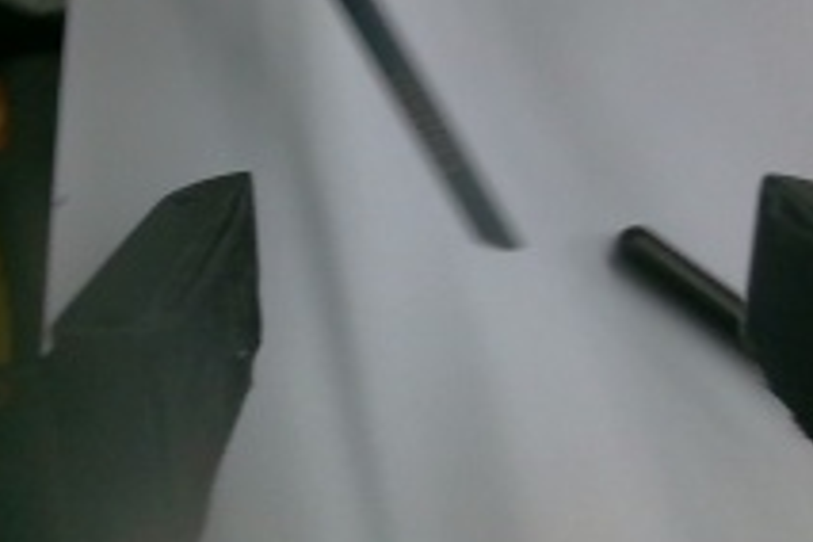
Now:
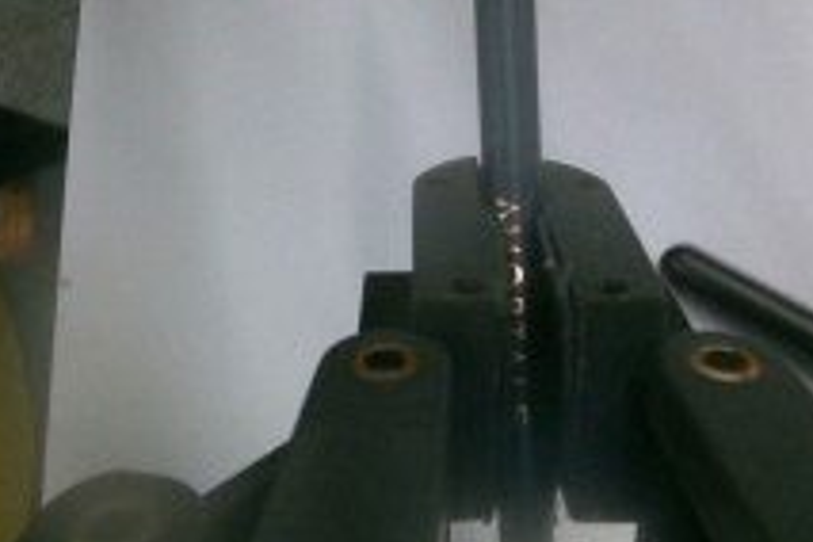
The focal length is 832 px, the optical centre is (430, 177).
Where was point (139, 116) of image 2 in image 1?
[133, 42]
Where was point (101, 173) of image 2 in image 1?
[94, 97]
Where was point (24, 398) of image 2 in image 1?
[0, 293]
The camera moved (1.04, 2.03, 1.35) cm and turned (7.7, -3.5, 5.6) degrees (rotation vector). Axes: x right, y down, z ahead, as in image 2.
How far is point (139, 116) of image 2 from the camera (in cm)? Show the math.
Same point in image 1: (133, 42)
Lens distortion: small
With the camera's turn undone = (133, 42) rotated by (-7.7, 3.5, -5.6) degrees = (186, 183)
Disparity in y = 183 - 116 = 67 px
Pixels from centre = 183 - 177 = 6 px
Depth = (focal length · move down - pixels from centre · move ahead) / disparity = (832 · 2.03 - 6 · 1.35) / 67 = (1688.96 - 8.1) / 67 = 1680.86 / 67 = 25.1 cm
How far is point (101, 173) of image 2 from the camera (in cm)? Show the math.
Same point in image 1: (94, 97)
Lens distortion: small
With the camera's turn undone = (94, 97) rotated by (-7.7, 3.5, -5.6) degrees = (152, 239)
Disparity in y = 239 - 173 = 66 px
Pixels from centre = 239 - 177 = 62 px
Depth = (focal length · move down - pixels from centre · move ahead) / disparity = (832 · 2.03 - 62 · 1.35) / 66 = (1688.96 - 83.7) / 66 = 1605.26 / 66 = 24.3 cm
